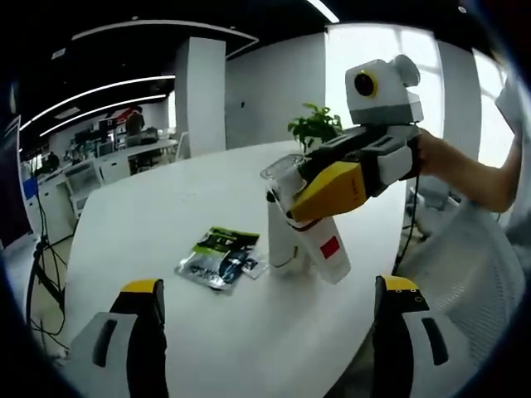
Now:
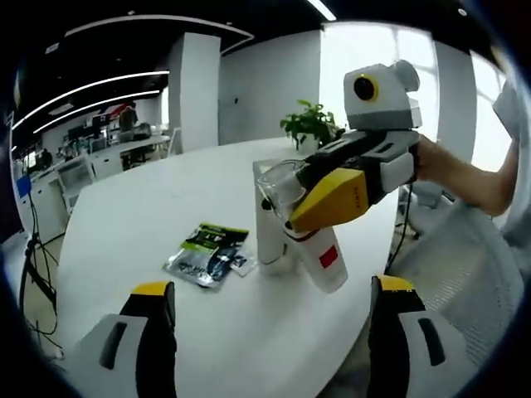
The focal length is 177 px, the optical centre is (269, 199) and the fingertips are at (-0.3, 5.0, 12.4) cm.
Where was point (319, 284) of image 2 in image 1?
[324, 278]
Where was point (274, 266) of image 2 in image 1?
[284, 268]
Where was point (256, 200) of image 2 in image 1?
[267, 201]
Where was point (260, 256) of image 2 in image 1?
[271, 259]
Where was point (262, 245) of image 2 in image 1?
[273, 248]
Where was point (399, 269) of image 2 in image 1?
[407, 271]
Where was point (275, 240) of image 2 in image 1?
[287, 243]
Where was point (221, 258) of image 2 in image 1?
[233, 261]
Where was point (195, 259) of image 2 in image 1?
[207, 262]
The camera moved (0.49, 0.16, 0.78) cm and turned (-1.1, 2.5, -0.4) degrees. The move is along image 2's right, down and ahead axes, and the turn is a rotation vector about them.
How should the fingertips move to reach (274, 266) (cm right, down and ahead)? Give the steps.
Same point in image 1: (284, 268)
Lens distortion: small
Corrected for the turn = (284, 268) rotated by (1.1, -2.5, 0.4) degrees = (276, 264)
Parallax in x = 276 - 274 = 2 px, too small to triangulate
Estimated depth ≈ 26.1 cm
Right of the camera ≈ 0.8 cm
Down from the camera ≈ 10.5 cm
Offset = (right, down, depth) - fingertips = (0.8, 10.5, 26.1) - (-0.3, 5.0, 12.4) = (1.1, 5.5, 13.7) cm
Between the fingers? no
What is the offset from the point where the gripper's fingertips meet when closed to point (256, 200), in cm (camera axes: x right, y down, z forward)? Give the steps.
Same point in image 1: (267, 201)
Lens distortion: small
Corrected for the turn = (267, 201) rotated by (1.1, -2.5, 0.4) degrees = (259, 198)
Parallax in x = 259 - 256 = 3 px, too small to triangulate
Estimated depth ≈ 20.5 cm
Right of the camera = (x - centre x) × depth / focal length = (256 - 269) × 20.5 / 177 = -1.5 cm
Down from the camera = (y - centre y) × depth / focal length = (200 - 199) × 20.5 / 177 = 0.1 cm
Offset = (right, down, depth) - fingertips = (-1.5, 0.1, 20.5) - (-0.3, 5.0, 12.4) = (-1.2, -4.9, 8.1) cm
Between the fingers? no
